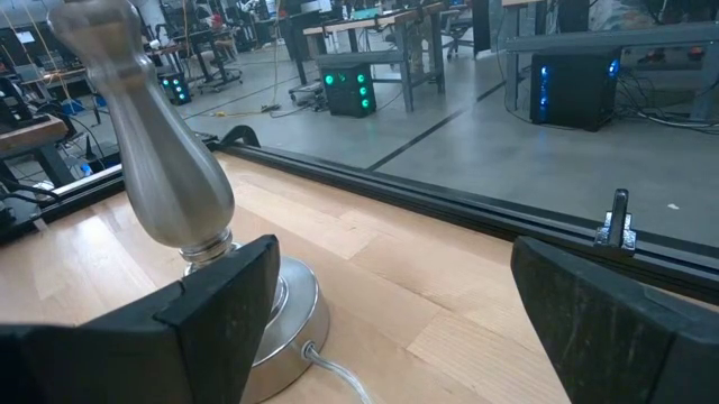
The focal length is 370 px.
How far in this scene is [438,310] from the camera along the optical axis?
0.925 ft

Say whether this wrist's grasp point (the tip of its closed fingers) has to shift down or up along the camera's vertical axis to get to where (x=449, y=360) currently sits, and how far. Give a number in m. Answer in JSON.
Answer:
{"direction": "down", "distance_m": 0.088}

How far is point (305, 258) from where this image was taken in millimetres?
372

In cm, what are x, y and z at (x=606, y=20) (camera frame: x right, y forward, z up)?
(141.3, 206.0, 104.8)

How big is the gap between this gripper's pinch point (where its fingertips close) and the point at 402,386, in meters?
0.16

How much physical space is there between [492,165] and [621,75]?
1285mm

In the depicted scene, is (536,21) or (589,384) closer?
(589,384)

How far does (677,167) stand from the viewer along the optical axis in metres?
1.62

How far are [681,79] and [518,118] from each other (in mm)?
960

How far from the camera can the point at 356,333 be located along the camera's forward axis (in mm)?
278

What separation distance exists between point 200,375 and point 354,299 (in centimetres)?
25.2

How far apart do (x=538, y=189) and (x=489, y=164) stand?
33.1cm

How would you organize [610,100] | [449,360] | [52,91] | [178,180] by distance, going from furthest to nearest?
[52,91]
[610,100]
[449,360]
[178,180]

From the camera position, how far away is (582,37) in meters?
1.98

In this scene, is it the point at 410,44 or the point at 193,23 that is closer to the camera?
the point at 410,44

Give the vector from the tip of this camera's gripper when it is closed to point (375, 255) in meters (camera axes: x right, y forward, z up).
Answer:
(0.005, 0.247, -0.033)

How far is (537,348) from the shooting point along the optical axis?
9.41 inches

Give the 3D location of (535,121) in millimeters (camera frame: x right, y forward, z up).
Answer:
(1105, 2277, 513)

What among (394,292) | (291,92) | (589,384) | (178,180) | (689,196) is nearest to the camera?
(589,384)

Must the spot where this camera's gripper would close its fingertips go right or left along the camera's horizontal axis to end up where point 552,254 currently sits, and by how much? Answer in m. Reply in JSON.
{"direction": "right", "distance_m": 0.038}

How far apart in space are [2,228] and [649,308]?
75.1 centimetres

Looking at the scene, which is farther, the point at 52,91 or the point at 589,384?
the point at 52,91

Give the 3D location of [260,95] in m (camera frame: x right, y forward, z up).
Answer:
(-0.955, 3.441, 1.019)

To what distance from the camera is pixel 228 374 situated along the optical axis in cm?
7.7

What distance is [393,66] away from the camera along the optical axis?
317.4cm

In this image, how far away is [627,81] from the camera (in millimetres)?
2378

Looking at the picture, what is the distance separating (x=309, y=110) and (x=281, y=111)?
0.29 m
